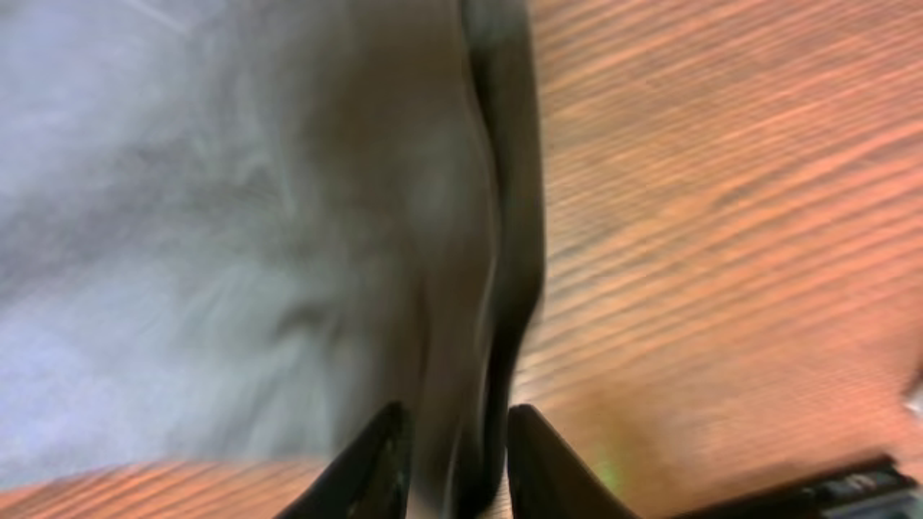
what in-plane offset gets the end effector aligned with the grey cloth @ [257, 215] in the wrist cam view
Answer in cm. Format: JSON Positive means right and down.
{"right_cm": -6.7, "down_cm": -1.9}
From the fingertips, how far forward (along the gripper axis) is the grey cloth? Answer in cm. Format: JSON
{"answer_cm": 7.5}
